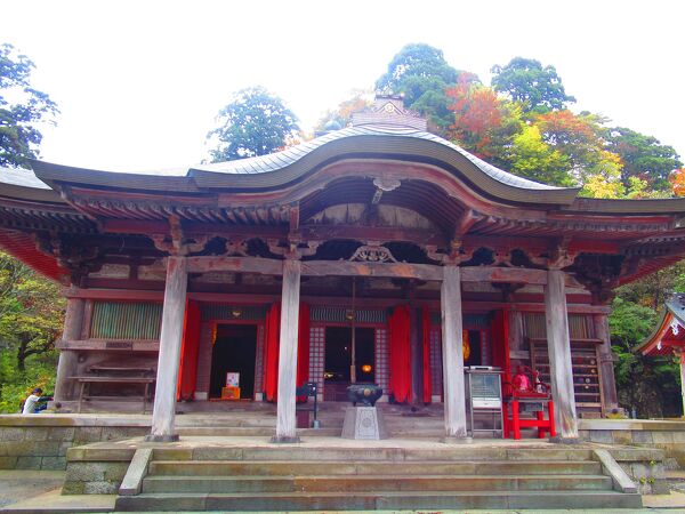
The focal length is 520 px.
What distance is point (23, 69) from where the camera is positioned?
28.0m

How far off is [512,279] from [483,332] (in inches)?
127

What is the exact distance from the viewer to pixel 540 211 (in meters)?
8.30

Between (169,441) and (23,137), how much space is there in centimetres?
2512

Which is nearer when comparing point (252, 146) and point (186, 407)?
point (186, 407)

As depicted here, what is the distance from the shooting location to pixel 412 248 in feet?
34.7

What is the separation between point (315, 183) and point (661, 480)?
6589 millimetres

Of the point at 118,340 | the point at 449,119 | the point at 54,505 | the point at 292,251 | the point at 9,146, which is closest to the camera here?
the point at 54,505

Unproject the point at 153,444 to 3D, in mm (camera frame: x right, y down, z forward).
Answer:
(-2670, 2656, 7354)

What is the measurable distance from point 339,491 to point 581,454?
358 cm

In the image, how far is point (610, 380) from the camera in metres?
11.5

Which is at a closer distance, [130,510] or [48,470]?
[130,510]

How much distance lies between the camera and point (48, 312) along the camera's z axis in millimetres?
22071

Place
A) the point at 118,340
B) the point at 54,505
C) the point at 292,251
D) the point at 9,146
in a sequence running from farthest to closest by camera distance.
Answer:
1. the point at 9,146
2. the point at 118,340
3. the point at 292,251
4. the point at 54,505

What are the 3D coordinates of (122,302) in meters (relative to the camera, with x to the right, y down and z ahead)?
(-4.51, 0.93, 10.68)

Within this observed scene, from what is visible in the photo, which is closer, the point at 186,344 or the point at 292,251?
the point at 292,251

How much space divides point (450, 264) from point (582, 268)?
4175 mm

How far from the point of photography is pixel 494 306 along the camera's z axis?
11386 mm

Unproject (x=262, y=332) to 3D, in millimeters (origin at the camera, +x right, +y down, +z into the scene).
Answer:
(-1789, 1690, 11534)

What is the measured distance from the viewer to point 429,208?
9083 mm

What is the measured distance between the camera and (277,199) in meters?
7.82

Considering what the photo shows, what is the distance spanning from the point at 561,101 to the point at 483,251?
1339 inches

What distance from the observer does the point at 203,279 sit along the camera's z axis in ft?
36.3
